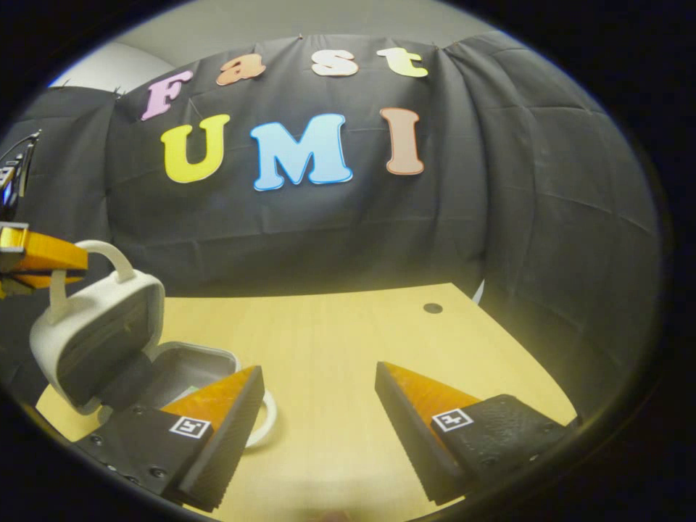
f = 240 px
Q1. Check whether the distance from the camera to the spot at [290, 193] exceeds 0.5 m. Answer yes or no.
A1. yes

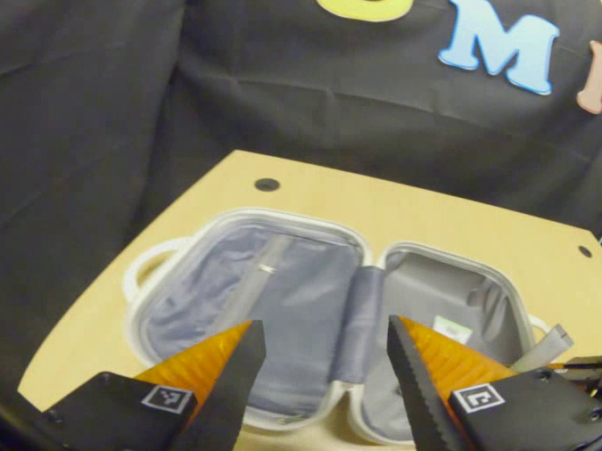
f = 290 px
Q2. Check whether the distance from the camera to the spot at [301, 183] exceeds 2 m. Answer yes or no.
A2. no

